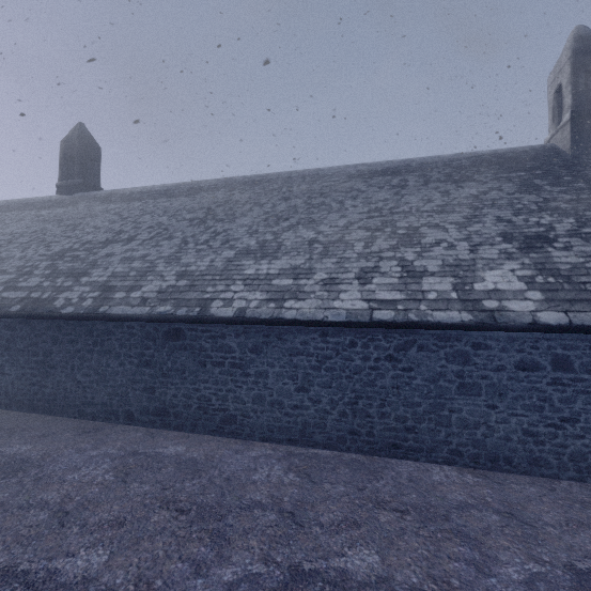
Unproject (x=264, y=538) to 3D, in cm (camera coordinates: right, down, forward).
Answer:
(-42, 325, 455)

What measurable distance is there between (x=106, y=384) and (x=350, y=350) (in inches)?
260

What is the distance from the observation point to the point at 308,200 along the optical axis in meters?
12.4

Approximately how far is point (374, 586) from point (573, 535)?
3108 mm

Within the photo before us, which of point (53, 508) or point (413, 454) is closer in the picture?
point (53, 508)

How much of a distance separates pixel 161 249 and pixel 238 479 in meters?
7.85

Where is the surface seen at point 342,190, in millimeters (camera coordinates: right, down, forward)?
(1704, -3820, 12493)

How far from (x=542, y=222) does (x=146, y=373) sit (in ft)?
35.7

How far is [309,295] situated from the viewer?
821 centimetres

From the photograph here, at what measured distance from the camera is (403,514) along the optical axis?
5160mm

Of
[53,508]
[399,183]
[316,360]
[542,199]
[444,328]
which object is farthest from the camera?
[399,183]

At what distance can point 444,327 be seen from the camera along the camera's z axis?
687 cm

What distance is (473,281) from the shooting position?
7607 millimetres

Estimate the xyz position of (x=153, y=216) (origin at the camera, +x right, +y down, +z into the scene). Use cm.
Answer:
(-585, -326, 1400)

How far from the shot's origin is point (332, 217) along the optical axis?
10939 millimetres

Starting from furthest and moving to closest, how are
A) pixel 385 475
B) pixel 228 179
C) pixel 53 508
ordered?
1. pixel 228 179
2. pixel 385 475
3. pixel 53 508

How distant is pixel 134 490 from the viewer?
18.7 ft

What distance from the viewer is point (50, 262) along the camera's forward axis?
477 inches

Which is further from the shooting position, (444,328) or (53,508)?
(444,328)

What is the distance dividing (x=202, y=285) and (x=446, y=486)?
7.12m

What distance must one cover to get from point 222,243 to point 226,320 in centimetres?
367

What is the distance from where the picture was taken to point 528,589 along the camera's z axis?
3.80 metres
